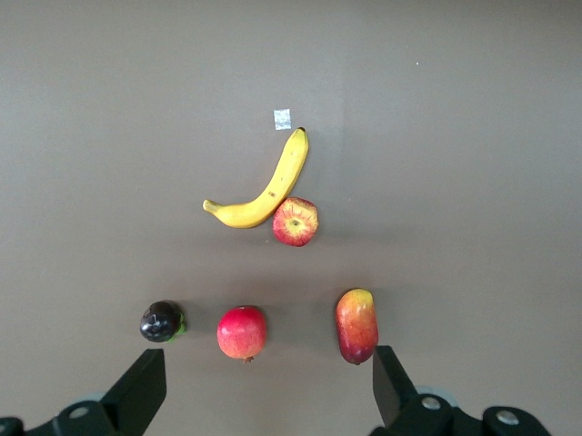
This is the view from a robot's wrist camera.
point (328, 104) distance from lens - 20.7 inches.
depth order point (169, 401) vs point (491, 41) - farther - Point (169, 401).
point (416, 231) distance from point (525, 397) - 14.1 inches.
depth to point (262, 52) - 20.3 inches.
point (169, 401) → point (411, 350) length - 16.9 inches.
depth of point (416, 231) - 21.9 inches.
